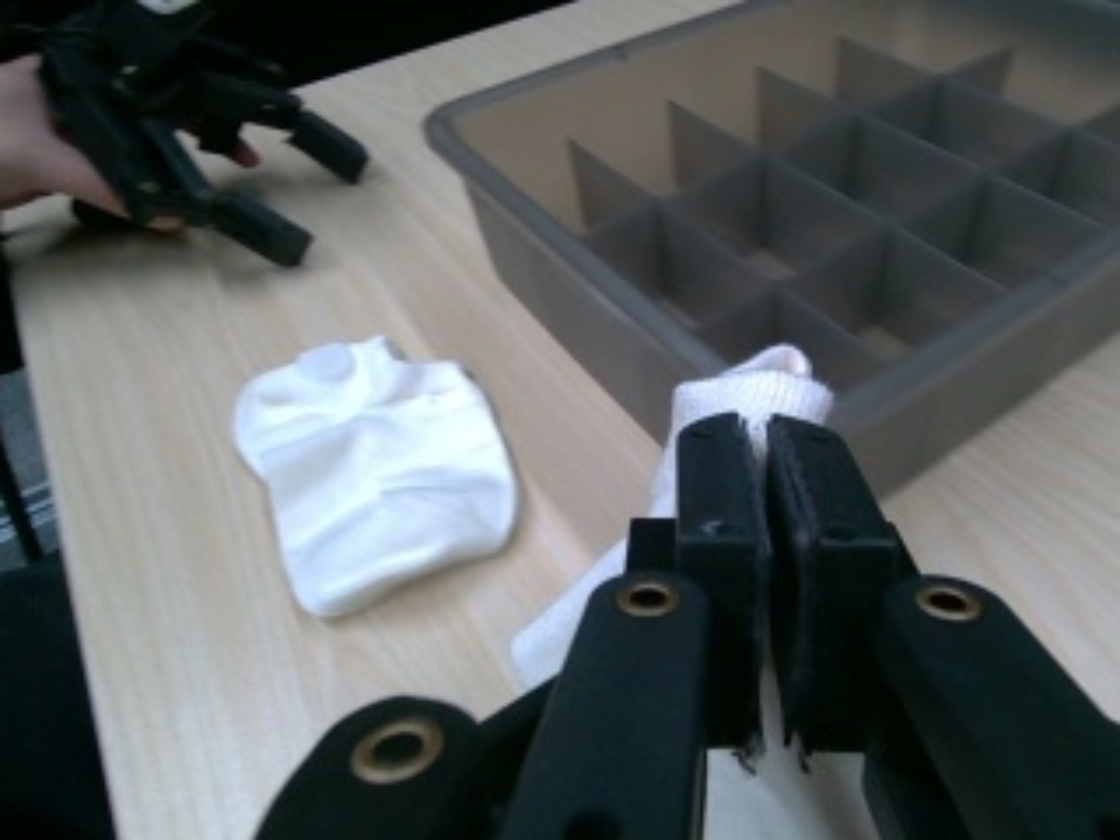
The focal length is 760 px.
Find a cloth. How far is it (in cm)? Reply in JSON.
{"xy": [365, 428], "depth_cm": 28.9}
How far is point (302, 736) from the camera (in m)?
0.223
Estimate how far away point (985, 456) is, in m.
0.278
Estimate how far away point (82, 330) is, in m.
0.362
